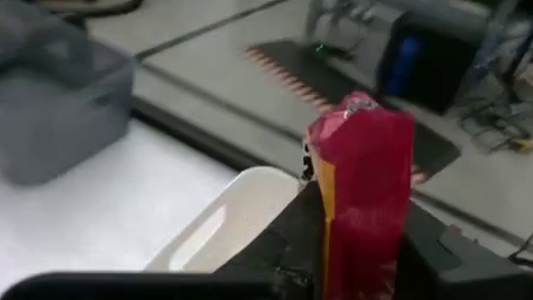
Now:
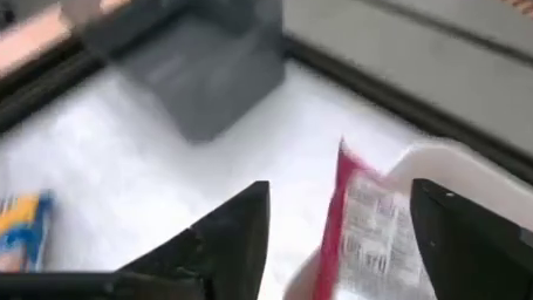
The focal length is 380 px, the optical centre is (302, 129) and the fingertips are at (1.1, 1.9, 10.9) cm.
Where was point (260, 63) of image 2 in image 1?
[105, 115]
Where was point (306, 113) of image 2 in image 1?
[146, 164]
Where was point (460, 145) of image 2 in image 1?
[280, 169]
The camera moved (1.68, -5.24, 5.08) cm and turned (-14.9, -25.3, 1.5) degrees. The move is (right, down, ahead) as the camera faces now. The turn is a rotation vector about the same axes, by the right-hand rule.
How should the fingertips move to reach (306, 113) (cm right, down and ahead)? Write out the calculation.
In image 1: (146, 164)
Lens distortion: small
With the camera's turn undone = (146, 164) rotated by (14.9, 25.3, -1.5) degrees = (322, 66)
Shift in y = 66 - 113 = -47 px
Pixels from centre = 66 - 129 = -63 px
Depth = (focal length * move down - pixels from centre * move ahead) / shift = (380 * (-5.24) - (-63) * 5.08) / (-47) = (-1991.2 - (-320.04)) / (-47) = -1671.16 / (-47) = 35.6 cm
Right of the camera = (x - centre x) * depth / focal length = (306 - 302) * 35.6 / 380 = 0.4 cm
Down from the camera = (y - centre y) * depth / focal length = (113 - 129) * 35.6 / 380 = -1.5 cm
From the fingertips = (right, down, depth) - fingertips = (0.4, -1.5, 35.6) - (1.1, 1.9, 10.9) = (-0.7, -3.4, 24.7) cm
Between the fingers? no
